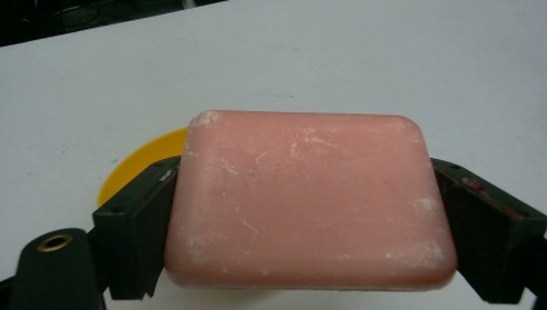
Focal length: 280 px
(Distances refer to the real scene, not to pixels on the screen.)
Let me check the distance from pixel column 423, row 159 to pixel column 111, row 215. -> About 8.3 centimetres.
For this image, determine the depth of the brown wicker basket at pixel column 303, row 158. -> Can't see any brown wicker basket.
Tell me by how much pixel column 89, row 133 is farther from the camera than the pink soap bar at pixel column 310, row 199. -> About 16.2 centimetres.
Would you say pixel column 102, row 243 lies more than 5 centimetres from where the camera is? -> Yes.
